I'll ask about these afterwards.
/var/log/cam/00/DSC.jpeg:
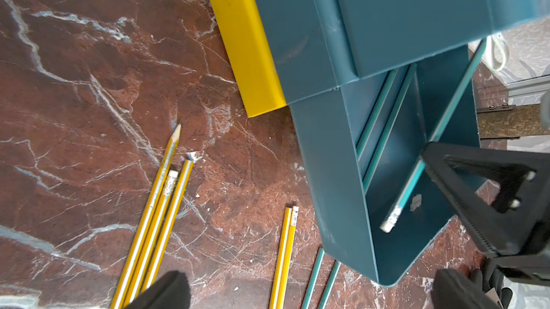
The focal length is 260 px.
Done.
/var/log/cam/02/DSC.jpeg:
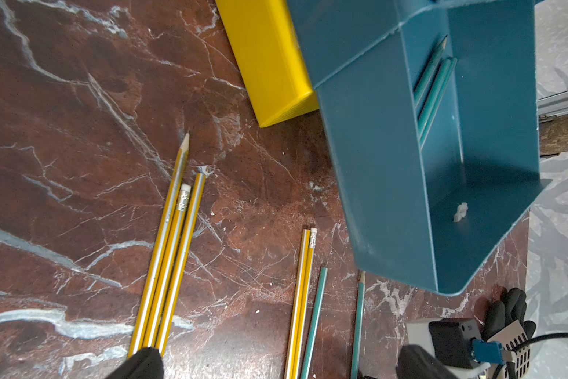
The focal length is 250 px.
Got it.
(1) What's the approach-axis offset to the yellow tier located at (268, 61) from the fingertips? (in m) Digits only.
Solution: 0.138
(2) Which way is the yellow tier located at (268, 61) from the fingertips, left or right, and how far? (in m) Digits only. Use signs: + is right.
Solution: -0.008
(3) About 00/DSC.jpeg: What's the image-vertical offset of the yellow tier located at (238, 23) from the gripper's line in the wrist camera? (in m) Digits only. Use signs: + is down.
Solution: -0.073
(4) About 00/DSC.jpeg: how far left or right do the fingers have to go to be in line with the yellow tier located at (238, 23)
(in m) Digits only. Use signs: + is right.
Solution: -0.057
